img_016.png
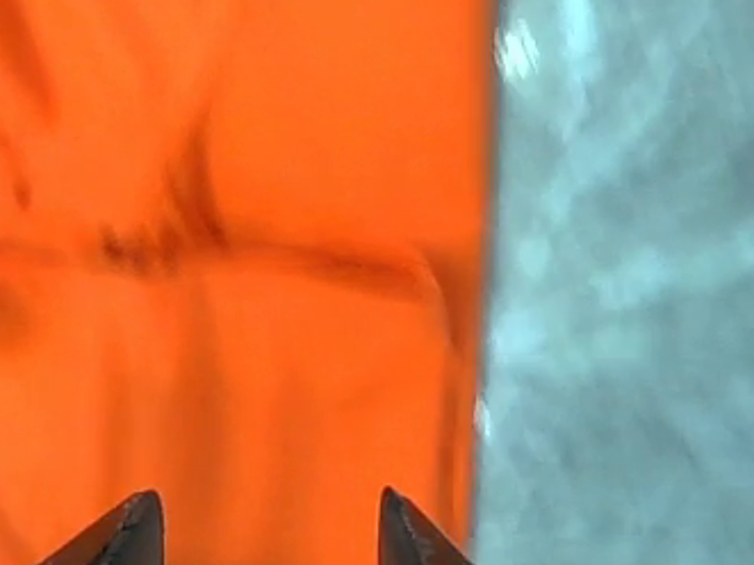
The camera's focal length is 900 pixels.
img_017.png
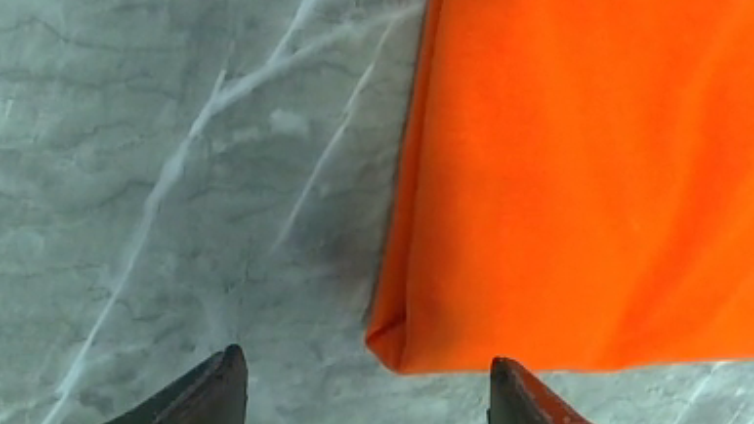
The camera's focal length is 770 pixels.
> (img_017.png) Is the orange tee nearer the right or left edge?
right
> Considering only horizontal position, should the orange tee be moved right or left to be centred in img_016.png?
right
